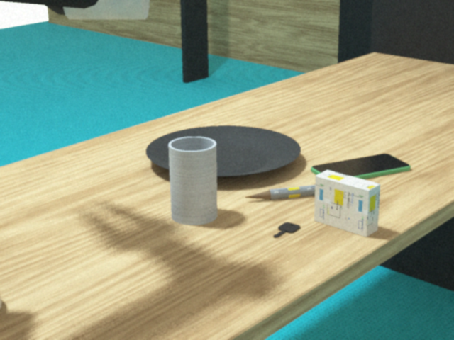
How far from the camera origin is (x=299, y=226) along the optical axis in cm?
110.1

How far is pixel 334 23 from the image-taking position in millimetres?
4324

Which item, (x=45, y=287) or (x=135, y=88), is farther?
(x=135, y=88)

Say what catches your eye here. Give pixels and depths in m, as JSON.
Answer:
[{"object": "phone", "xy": [364, 166], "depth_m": 1.303}, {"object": "marker", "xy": [285, 193], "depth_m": 1.194}]

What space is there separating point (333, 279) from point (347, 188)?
0.480 feet

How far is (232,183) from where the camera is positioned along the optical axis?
4.149 feet

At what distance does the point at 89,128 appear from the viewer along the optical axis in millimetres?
3612

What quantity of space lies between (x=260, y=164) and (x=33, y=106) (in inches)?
111.54

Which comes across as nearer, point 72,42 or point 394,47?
point 394,47

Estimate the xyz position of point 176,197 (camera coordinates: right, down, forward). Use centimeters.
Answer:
(-7.0, 3.9, 111.2)

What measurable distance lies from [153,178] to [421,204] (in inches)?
16.45

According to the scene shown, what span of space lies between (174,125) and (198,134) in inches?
4.87

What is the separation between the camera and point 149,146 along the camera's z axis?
136.1cm

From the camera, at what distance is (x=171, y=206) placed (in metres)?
1.132

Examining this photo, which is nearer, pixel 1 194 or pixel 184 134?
pixel 1 194

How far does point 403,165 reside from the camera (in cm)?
130.8

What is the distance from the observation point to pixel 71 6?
875 mm

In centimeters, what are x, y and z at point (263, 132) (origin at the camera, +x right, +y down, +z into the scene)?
(6.5, -6.8, 144.0)
